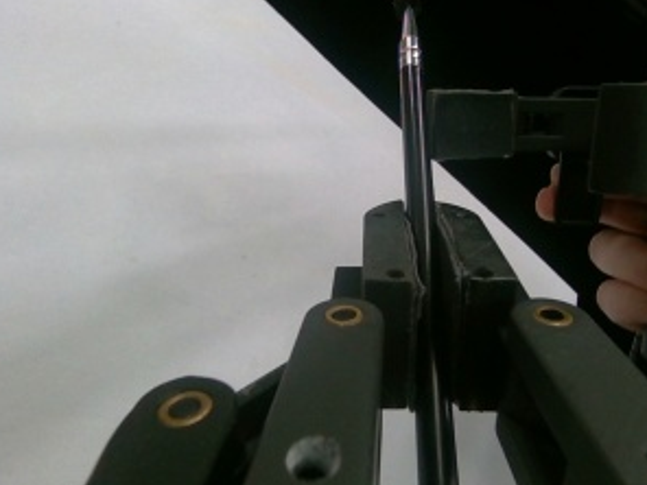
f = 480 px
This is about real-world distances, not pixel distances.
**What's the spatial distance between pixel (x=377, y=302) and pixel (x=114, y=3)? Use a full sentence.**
Going straight from pixel (x=377, y=302) to pixel (x=114, y=3) covers 32.2 cm.

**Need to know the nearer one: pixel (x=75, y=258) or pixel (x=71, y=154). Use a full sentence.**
For pixel (x=75, y=258) versus pixel (x=71, y=154), closer to the camera is pixel (x=75, y=258).

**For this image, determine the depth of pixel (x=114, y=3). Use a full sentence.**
The estimated depth of pixel (x=114, y=3) from the camera is 31.7 cm.

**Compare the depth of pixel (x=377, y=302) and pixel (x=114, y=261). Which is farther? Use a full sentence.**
Of pixel (x=377, y=302) and pixel (x=114, y=261), the one farther from the camera is pixel (x=114, y=261).

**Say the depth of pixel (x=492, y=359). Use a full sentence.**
The camera's distance to pixel (x=492, y=359) comes out to 7.9 cm.

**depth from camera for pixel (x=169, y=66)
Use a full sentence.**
Pixel (x=169, y=66) is at a depth of 29.9 cm.

